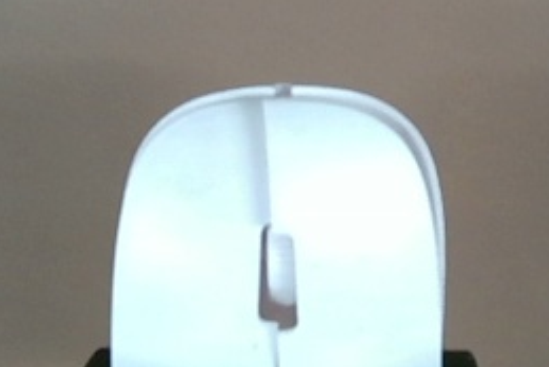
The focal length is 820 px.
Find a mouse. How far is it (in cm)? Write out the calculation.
Pixel: (276, 300)
Edges: (111, 345), (441, 345)
Size in pixels = 441 - 111 = 330 px
Physical size: about 5.7 cm
Distance = focal length * physical size / size in pixels = 820 * 5.7 / 330 = 14.2 cm
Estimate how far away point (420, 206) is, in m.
0.139
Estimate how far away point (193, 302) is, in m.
0.141
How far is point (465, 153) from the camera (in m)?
0.296
